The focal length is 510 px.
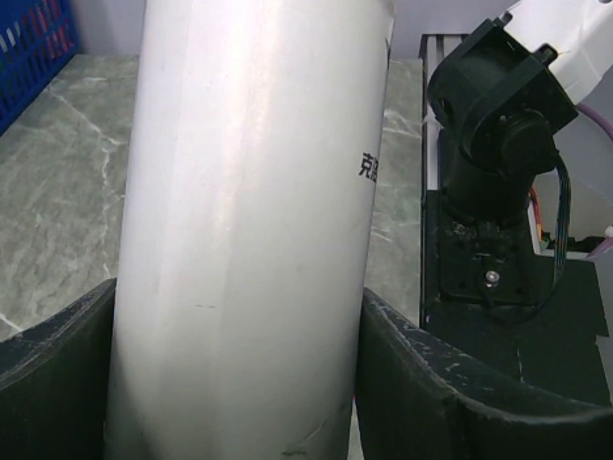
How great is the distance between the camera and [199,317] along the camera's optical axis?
9.9 cm

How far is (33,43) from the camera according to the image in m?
0.59

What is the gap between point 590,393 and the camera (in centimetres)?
34.0

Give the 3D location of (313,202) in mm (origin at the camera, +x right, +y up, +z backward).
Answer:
(1, 6, -104)

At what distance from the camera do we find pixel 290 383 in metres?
0.10

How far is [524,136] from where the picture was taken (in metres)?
0.33

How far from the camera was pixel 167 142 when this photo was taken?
10.3 centimetres

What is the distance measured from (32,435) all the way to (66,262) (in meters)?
0.39

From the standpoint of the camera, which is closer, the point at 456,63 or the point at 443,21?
the point at 456,63

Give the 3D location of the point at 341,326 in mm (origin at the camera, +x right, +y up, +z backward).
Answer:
(7, -21, -111)

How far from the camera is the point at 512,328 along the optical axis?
0.37 meters

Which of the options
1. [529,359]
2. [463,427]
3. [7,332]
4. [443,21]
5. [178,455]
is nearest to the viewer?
[463,427]

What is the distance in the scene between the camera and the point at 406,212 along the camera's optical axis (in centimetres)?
45.8

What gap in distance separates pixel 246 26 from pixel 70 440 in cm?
8.8

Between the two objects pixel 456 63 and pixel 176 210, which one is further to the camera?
pixel 456 63

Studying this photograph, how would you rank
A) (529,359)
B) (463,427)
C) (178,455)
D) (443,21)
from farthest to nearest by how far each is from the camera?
(443,21), (529,359), (178,455), (463,427)

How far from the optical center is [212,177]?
100mm

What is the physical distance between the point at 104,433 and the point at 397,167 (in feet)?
1.38

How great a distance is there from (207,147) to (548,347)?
1.096 ft

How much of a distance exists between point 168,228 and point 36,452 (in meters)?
0.05

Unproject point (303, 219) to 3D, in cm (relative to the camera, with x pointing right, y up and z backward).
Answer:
(-0.1, 0.2, -10.3)

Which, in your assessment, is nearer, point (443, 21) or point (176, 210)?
point (176, 210)
